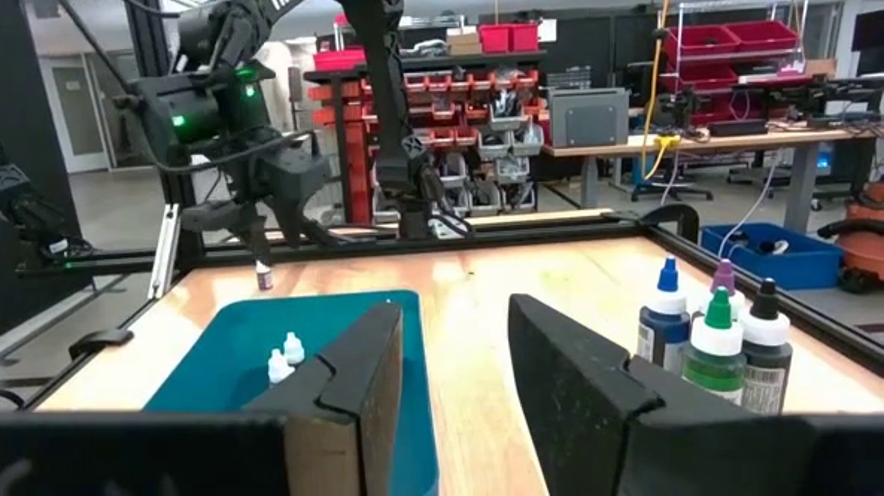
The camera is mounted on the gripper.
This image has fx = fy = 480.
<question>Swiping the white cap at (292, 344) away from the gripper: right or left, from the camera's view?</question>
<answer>left</answer>
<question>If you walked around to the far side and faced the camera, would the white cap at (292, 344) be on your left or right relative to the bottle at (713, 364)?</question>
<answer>right</answer>
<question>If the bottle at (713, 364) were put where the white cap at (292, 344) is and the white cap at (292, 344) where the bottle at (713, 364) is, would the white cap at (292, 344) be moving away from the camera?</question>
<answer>no</answer>
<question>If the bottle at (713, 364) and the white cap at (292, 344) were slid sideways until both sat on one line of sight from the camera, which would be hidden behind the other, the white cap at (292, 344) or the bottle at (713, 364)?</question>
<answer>the white cap</answer>
